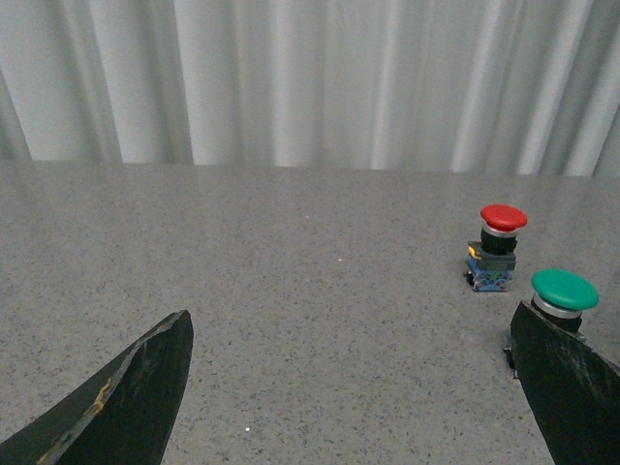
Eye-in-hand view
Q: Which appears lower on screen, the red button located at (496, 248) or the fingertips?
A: The fingertips are lower in the camera image.
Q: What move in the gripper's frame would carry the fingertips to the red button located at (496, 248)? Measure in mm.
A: The fingertips will meet the red button located at (496, 248) after a gripper-frame move of 158 mm to the right, 111 mm down and 216 mm forward.
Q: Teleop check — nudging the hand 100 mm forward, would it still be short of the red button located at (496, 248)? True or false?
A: True.
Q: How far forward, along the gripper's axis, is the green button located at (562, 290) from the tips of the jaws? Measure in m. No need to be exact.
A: Around 0.12 m forward.
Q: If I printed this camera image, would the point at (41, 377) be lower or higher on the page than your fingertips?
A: In the camera image, the point at (41, 377) appears lower than the fingertips.
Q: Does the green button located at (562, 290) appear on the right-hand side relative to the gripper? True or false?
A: True.
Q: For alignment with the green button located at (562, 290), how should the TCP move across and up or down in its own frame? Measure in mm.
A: It's 153 mm to the right and 82 mm down in the gripper's frame.
